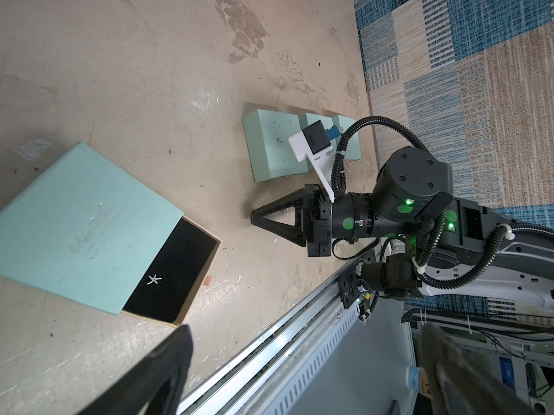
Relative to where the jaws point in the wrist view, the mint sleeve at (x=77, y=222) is 0.4 cm up.
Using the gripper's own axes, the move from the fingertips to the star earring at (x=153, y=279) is 13.6 cm to the left, 6.2 cm down and 9.1 cm forward.
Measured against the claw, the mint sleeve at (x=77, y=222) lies left.
